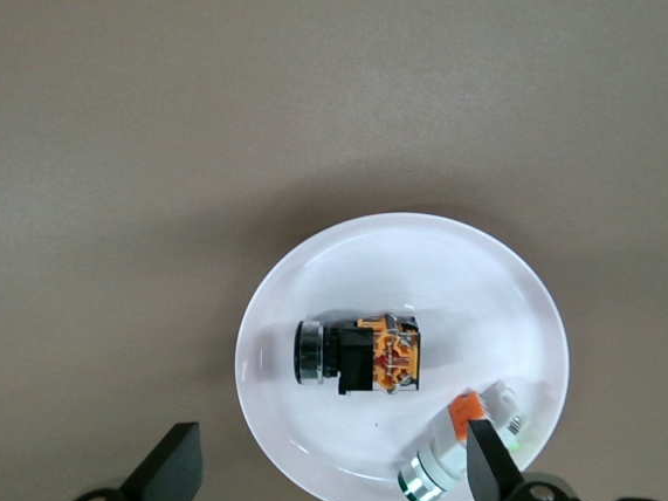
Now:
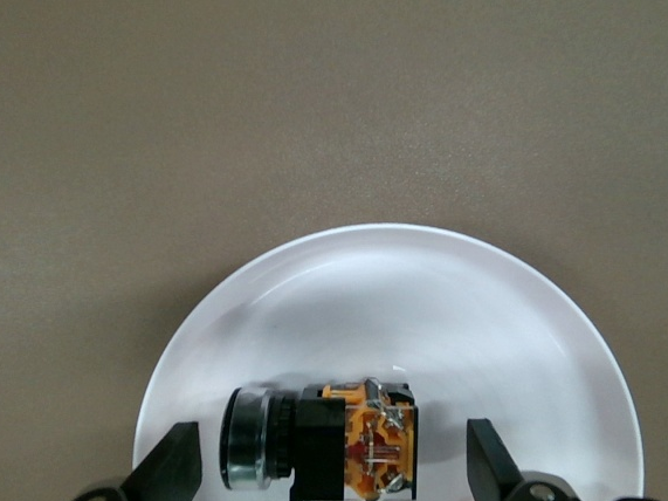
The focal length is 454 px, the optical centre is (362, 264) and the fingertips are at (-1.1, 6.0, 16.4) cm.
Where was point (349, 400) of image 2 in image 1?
[375, 329]
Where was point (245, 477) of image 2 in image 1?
[310, 376]
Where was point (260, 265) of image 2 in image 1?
[312, 241]
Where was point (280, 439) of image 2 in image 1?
[331, 353]
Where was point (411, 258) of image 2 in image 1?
[417, 231]
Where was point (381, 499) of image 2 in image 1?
[396, 389]
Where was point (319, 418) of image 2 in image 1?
[356, 340]
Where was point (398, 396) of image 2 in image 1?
[407, 325]
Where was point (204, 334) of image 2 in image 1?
[275, 286]
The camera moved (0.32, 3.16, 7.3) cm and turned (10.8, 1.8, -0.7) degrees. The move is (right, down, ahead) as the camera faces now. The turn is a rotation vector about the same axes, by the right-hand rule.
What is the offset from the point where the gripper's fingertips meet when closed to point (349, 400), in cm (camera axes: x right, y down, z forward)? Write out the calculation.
In image 1: (375, 329)
Lens distortion: small, but the point shifts too little to triangulate reliably
Estimated depth ~ 16.1 cm
Right of the camera = (x - centre x) * depth / focal length = (349 - 362) * 16.1 / 454 = -0.5 cm
Down from the camera = (y - centre y) * depth / focal length = (400 - 264) * 16.1 / 454 = 4.8 cm
From the fingertips = (right, down, depth) - fingertips = (-0.5, 4.8, 16.1) - (-1.1, 6.0, 16.4) = (0.6, -1.2, -0.3) cm
Between the fingers? maybe
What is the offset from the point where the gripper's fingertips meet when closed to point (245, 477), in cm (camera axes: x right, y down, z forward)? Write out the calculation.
In image 1: (310, 376)
Lens distortion: small
Without the rotation = (310, 376) rotated by (-10.8, -1.8, 0.7) degrees = (289, 472)
Parallax in x = 289 - 245 = 44 px
Pixels from centre = 289 - 362 = -73 px
Depth = (focal length * move right - pixels from centre * move ahead) / parallax = (454 * 0.32 - (-73) * 7.3) / 44 = (145.28 - (-532.9)) / 44 = 678.18 / 44 = 15.4 cm
Right of the camera = (x - centre x) * depth / focal length = (245 - 362) * 15.4 / 454 = -4.0 cm
Down from the camera = (y - centre y) * depth / focal length = (477 - 264) * 15.4 / 454 = 7.2 cm
From the fingertips = (right, down, depth) - fingertips = (-4.0, 7.2, 15.4) - (-1.1, 6.0, 16.4) = (-2.9, 1.2, -1.0) cm
Between the fingers? maybe
